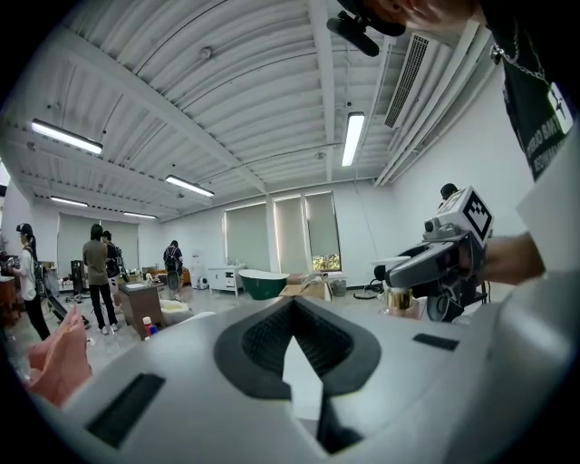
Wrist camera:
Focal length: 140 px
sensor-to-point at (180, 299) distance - 2.81 m
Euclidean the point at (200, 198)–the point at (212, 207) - 0.75 m
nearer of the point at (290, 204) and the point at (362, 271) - the point at (362, 271)
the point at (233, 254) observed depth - 4.09 m
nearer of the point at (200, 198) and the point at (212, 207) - the point at (200, 198)
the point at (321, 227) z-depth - 3.61 m
